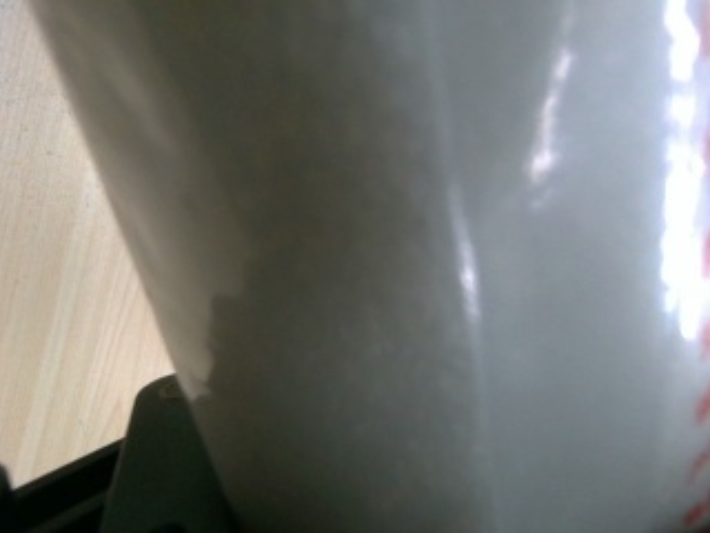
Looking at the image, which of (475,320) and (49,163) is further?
(49,163)

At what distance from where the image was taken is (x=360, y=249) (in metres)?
0.049

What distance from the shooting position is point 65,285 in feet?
0.753

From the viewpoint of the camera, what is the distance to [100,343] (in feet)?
0.876

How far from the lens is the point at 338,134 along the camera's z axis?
4.6cm

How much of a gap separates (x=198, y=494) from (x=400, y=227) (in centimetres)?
4.5

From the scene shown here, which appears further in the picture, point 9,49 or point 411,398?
point 9,49

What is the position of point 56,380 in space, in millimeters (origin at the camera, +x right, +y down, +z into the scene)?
(-141, 55, 242)

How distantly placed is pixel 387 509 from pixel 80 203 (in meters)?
0.217

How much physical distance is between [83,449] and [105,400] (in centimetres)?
2.7

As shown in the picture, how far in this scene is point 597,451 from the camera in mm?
58

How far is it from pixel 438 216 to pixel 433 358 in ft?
0.051

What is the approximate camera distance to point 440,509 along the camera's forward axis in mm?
56

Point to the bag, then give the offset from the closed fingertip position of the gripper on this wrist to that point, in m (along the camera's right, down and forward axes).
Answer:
(427, 276), offset (-0.011, -0.005, -0.061)

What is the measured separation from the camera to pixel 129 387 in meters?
0.306

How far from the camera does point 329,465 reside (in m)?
0.057

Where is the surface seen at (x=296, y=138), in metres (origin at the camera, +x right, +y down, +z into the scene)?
(-0.005, -0.012, 0.046)

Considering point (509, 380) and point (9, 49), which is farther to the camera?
point (9, 49)
